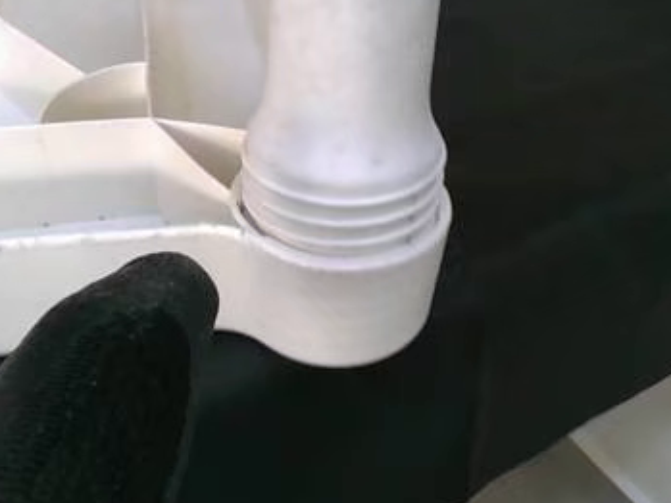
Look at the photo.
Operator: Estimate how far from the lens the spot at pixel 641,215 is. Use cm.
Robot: about 29.9 centimetres
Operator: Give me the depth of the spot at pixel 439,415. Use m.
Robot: about 0.282 metres
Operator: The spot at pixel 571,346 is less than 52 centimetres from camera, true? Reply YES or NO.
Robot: YES
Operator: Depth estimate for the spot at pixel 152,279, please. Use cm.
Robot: about 9.3 centimetres
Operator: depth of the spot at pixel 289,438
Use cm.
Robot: about 24.7 centimetres
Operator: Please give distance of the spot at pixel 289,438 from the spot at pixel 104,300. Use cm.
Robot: about 17.1 centimetres
